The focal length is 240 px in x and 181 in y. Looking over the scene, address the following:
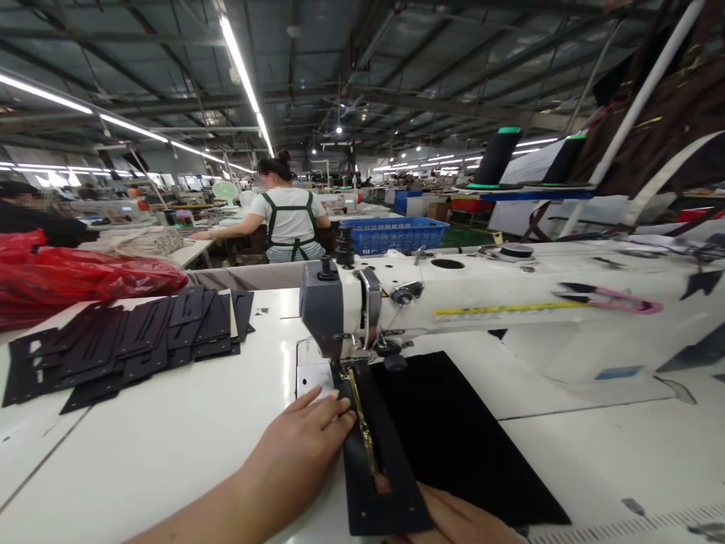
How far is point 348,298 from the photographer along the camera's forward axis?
200 mm

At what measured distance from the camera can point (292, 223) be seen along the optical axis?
1.37 meters

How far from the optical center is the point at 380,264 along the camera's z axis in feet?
0.76

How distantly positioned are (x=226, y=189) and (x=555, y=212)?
4.61m

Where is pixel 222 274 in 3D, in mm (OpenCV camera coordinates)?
(-544, 13, 851)

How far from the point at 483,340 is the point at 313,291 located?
36.0cm

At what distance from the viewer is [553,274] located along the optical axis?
23.7cm

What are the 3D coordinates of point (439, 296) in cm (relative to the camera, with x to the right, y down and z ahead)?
(6.6, 2.8, 21.7)

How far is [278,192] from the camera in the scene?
49.99 inches

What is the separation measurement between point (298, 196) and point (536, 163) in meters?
1.09

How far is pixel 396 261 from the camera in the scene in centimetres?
23.8

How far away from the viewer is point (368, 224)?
77.29 inches

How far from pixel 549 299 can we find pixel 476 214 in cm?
560.7

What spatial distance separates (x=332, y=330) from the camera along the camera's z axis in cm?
21.4

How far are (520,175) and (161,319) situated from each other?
0.90 m

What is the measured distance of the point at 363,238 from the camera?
1579 millimetres

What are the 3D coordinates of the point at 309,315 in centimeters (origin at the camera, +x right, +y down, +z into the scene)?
(-4.7, 5.1, 20.3)
